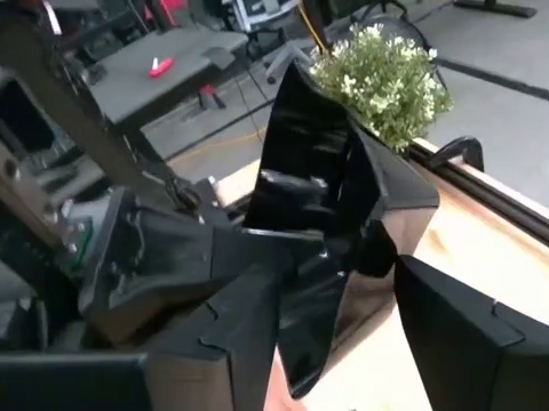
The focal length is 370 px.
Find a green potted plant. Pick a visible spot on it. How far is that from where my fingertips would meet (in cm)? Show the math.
Where the fingertips would meet: pixel (345, 269), depth ≈ 10.9 cm
Green potted plant: pixel (375, 73), depth ≈ 44.9 cm
Forward = object depth - fingertip depth = 44.9 - 10.9 = 34.0 cm
Right of the fingertips ≈ 7.0 cm
Down from the fingertips ≈ -17.9 cm
Straight-line distance = √(forward² + right² + down²) = √(34.0² + 7.0² + (-17.9)²) = 39.1 cm
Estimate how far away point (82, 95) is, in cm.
40.7
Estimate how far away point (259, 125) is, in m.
2.734
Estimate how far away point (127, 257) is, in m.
0.147
